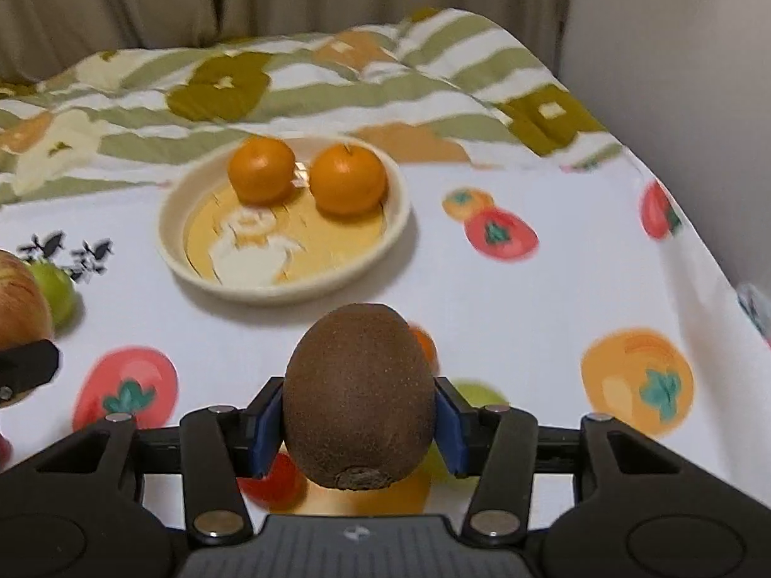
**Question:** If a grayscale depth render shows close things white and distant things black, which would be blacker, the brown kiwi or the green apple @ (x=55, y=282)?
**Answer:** the green apple

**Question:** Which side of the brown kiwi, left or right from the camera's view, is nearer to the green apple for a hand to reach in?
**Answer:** left

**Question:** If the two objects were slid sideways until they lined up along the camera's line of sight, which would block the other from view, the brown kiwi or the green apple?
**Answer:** the brown kiwi

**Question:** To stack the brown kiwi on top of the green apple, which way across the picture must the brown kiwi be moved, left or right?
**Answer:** left

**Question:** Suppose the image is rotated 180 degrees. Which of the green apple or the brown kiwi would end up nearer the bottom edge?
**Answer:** the green apple

